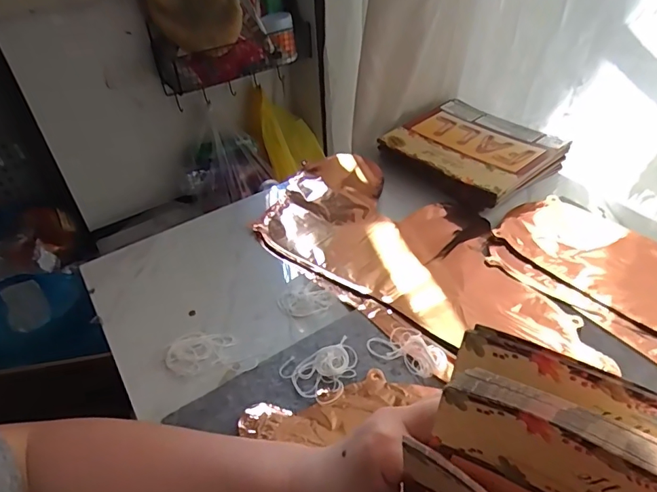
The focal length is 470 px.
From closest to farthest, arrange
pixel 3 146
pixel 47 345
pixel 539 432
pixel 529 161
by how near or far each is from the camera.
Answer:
pixel 539 432 → pixel 529 161 → pixel 47 345 → pixel 3 146

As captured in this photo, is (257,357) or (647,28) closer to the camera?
(257,357)

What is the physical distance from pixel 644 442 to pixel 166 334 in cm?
40.9

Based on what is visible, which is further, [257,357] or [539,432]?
[257,357]

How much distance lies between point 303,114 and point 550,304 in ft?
3.146

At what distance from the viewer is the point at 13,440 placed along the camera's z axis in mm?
343

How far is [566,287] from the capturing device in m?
0.494

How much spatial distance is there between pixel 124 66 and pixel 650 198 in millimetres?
965

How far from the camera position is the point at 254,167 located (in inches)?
45.81

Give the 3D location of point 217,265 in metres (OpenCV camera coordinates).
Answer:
(-0.131, 0.023, 0.552)

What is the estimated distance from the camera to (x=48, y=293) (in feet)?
2.988

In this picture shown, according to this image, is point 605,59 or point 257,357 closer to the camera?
point 257,357

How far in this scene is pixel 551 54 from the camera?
608 mm

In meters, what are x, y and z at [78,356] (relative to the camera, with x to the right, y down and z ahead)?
(-0.466, 0.207, 0.864)

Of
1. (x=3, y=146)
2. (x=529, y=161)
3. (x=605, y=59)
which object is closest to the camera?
(x=605, y=59)

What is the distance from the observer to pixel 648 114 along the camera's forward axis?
1.852ft

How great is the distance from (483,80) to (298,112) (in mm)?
657

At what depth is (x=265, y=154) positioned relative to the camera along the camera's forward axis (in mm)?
1241

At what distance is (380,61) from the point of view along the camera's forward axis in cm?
63.5

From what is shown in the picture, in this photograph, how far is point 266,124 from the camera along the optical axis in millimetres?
1180

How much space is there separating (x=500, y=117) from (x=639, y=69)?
20.5 centimetres

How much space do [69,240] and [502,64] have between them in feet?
3.369

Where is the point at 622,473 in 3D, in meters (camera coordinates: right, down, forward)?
(0.127, 0.099, 0.207)
